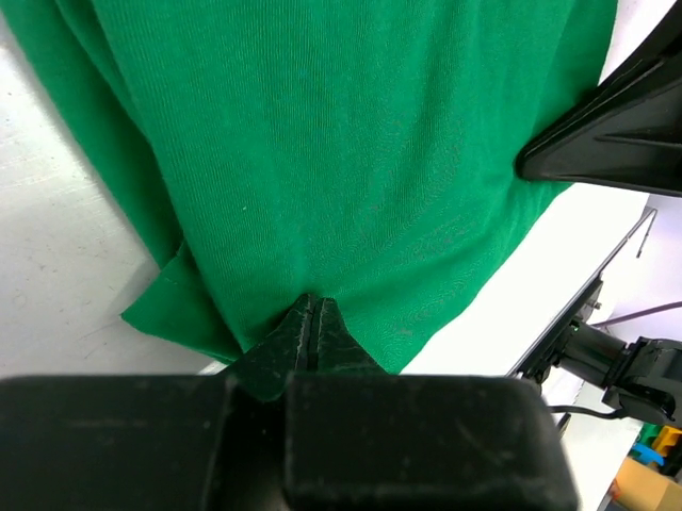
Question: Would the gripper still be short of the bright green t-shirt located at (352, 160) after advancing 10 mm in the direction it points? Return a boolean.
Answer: true

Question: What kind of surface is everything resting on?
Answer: A white, slightly scuffed tabletop

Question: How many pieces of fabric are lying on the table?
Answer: One

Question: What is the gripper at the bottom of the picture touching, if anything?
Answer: Green fabric

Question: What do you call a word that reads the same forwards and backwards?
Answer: A word that reads the same in both directions is called a palindrome.

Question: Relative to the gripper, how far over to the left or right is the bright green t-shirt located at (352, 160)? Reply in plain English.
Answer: Centering the tool tip on the bright green t-shirt located at (352, 160) calls for a sideways translation of 11 mm to the right.

